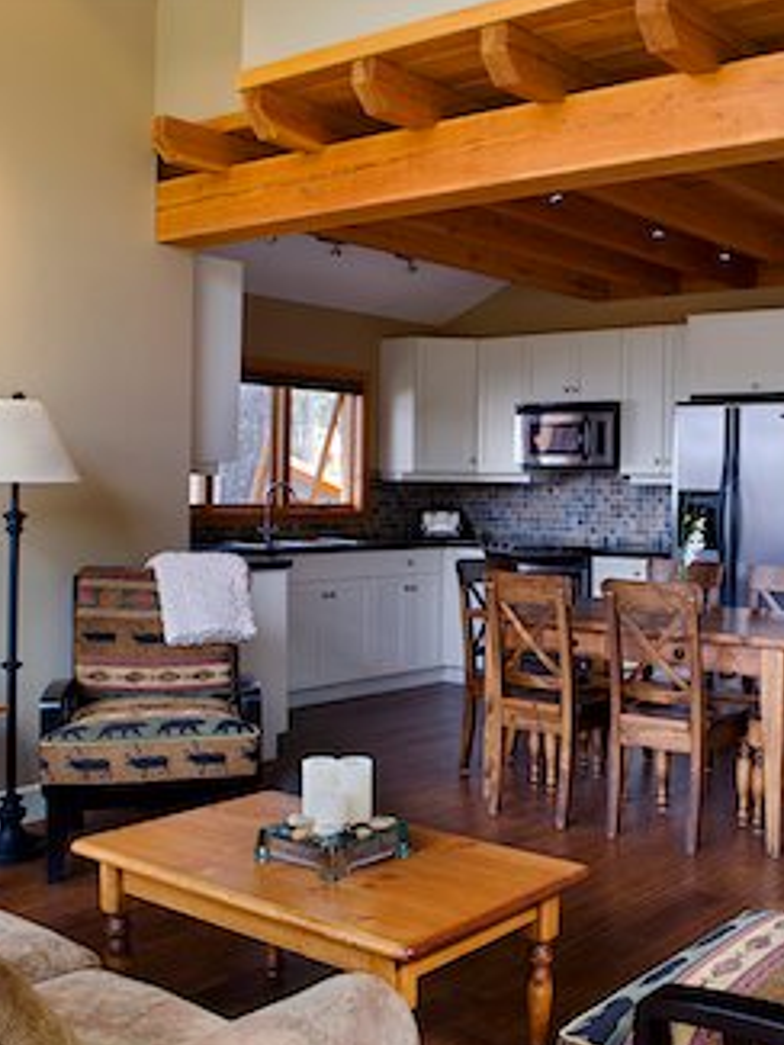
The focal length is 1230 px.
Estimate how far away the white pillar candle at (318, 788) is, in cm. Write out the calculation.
Edges: (318, 754), (318, 822)
Real size: about 15.1 cm
Size in pixels = 822 - 754 = 68 px
Depth = focal length * real size / size in pixels = 1230 * 15.1 / 68 = 273.1 cm
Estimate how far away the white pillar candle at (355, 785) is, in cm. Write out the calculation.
Edges: (356, 754), (363, 823)
Real size: about 15.5 cm
Size in pixels = sqrt((363 - 356)^2 + (823 - 754)^2) = 69 px
Depth = focal length * real size / size in pixels = 1230 * 15.5 / 69 = 276.3 cm
